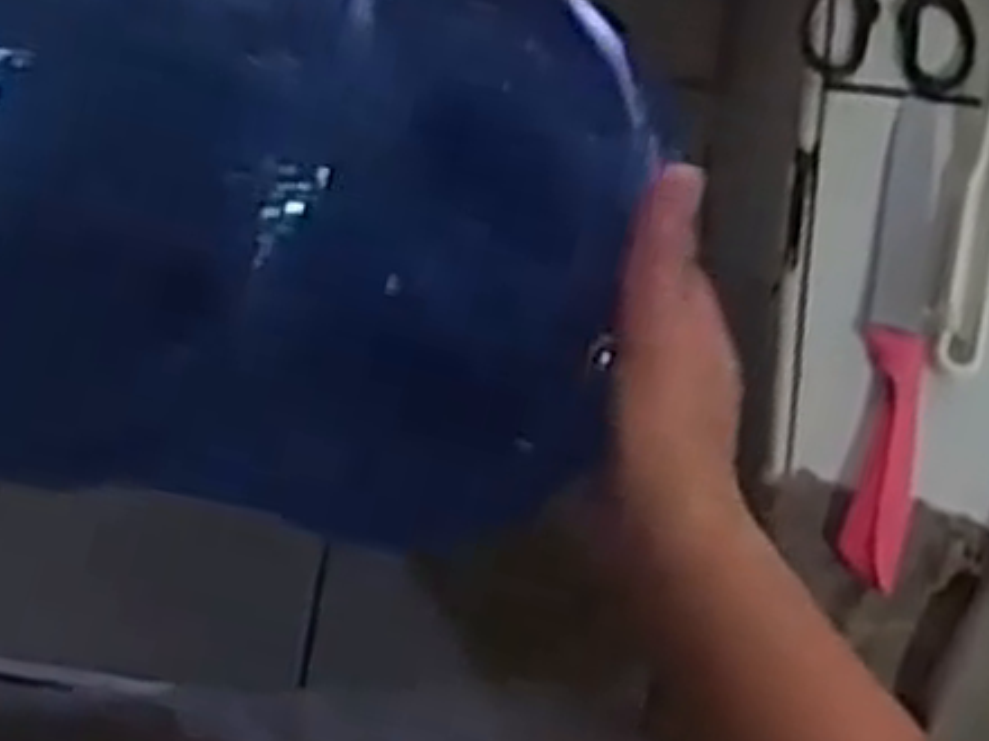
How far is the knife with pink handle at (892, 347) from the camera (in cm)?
66.9
